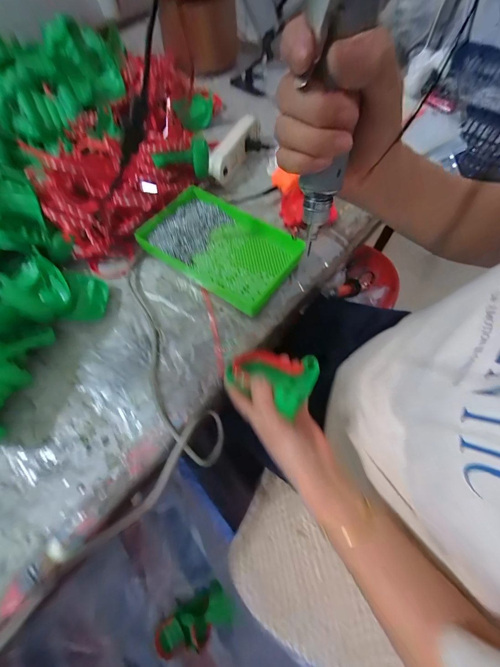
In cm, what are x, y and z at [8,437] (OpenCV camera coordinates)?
(-31.1, 13.5, 34.1)

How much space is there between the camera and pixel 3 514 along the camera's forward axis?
1.002ft

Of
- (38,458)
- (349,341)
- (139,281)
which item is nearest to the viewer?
(38,458)

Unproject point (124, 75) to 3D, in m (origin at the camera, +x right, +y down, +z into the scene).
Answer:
(-0.274, -0.566, 0.578)

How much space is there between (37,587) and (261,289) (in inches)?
17.21

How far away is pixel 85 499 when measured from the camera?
12.30 inches

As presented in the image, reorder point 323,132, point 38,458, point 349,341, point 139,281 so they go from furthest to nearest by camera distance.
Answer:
point 349,341 > point 139,281 > point 38,458 > point 323,132

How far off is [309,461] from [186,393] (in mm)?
180

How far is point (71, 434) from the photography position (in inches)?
13.46

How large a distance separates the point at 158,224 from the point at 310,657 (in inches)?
28.56

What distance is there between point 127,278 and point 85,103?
0.416 metres

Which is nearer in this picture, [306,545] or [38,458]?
[38,458]

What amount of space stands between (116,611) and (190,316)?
83.6 cm

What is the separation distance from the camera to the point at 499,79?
4.004 feet

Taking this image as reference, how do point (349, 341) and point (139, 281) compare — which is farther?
point (349, 341)

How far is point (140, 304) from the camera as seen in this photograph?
16.68 inches

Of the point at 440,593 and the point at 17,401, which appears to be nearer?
the point at 440,593

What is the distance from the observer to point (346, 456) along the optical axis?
353 millimetres

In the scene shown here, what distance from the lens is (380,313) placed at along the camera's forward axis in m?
0.500

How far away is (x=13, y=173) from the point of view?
377mm

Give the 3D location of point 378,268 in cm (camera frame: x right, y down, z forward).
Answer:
(49.5, -24.8, 101.3)

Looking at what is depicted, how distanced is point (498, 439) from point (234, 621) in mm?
902

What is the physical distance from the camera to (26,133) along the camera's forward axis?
0.511 meters
